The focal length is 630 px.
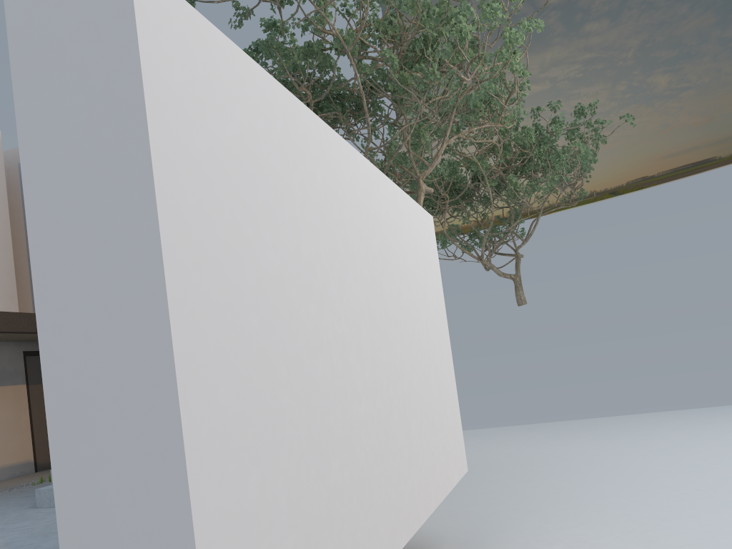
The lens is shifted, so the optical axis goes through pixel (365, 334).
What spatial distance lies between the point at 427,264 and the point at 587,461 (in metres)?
4.95

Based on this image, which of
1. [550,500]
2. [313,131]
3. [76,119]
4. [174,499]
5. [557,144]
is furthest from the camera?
[557,144]

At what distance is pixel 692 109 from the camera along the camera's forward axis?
52.5 feet

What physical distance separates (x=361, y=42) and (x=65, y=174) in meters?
6.22

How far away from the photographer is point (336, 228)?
3.28m

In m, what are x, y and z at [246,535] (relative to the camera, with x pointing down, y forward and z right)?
(0.65, 2.04, -0.39)

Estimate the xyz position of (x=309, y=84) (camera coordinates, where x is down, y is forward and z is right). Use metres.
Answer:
(-2.84, 7.19, -0.64)

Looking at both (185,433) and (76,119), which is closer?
(185,433)

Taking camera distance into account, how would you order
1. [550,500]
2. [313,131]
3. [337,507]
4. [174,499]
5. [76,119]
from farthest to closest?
1. [550,500]
2. [313,131]
3. [337,507]
4. [76,119]
5. [174,499]

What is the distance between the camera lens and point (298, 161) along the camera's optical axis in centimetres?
292

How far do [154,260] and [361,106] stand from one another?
24.7 feet

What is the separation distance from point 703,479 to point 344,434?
559cm

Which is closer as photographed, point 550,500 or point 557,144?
point 550,500

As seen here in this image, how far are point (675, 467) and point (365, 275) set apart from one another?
19.3ft

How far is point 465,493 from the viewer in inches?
306

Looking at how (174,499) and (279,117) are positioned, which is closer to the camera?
(174,499)

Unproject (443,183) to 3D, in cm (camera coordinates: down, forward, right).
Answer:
(-335, 1403, 172)

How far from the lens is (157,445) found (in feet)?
5.98

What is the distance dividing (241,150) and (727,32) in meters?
17.2

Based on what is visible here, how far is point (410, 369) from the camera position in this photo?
431 centimetres

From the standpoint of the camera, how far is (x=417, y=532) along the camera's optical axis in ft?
20.6

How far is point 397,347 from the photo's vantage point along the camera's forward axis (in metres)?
4.06

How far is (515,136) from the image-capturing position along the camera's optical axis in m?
13.7
